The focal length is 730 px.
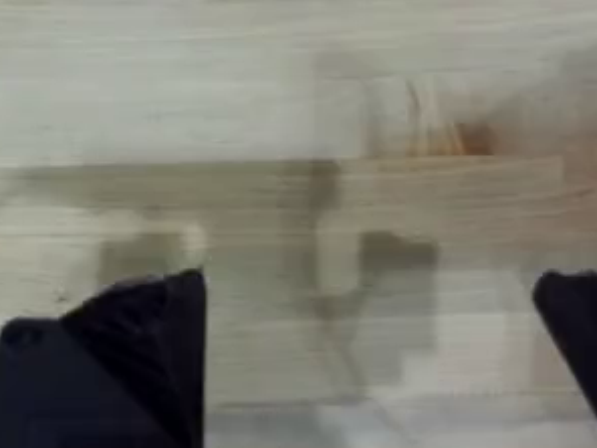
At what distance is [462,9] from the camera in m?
0.439

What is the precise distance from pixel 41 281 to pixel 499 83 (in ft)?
0.936

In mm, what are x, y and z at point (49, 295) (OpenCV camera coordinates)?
(-140, 40, 400)

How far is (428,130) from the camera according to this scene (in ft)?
1.429

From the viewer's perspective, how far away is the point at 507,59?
17.45 inches

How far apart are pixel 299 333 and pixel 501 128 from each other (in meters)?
0.166

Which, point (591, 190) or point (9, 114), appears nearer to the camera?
point (9, 114)

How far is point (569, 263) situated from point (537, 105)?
93mm

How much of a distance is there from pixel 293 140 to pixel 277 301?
0.093 meters

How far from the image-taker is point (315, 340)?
1.391 feet

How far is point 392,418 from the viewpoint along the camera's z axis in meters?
0.431

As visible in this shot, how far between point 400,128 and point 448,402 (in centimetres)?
16.0

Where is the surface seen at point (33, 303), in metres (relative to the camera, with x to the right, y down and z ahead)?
(-0.149, 0.045, 0.399)

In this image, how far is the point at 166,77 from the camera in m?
0.411

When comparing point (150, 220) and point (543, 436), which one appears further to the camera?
point (543, 436)

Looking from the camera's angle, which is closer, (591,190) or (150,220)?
(150,220)

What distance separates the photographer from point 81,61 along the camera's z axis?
404mm

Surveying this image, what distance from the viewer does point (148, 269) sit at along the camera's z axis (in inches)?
16.12

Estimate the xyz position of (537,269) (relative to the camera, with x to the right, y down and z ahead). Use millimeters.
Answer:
(136, 26, 445)

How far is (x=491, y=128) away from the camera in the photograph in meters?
0.441

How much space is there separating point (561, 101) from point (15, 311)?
0.336 m
